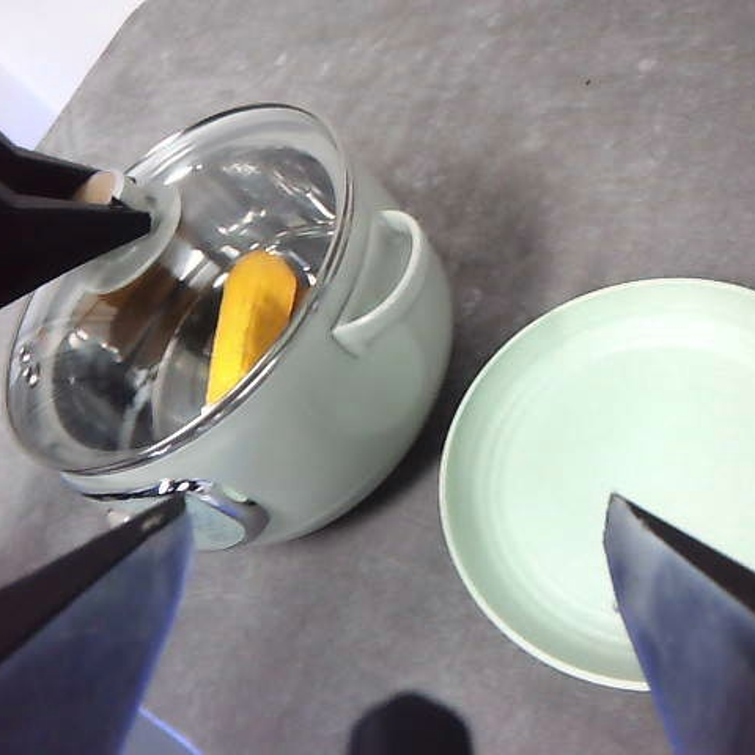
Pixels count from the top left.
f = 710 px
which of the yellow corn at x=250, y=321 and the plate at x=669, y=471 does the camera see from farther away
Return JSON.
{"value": "yellow corn"}

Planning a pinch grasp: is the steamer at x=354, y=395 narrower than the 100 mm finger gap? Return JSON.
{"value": false}

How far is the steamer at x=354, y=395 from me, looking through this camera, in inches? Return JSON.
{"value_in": 14.0}

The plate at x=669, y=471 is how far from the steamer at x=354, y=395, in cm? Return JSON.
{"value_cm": 15.7}

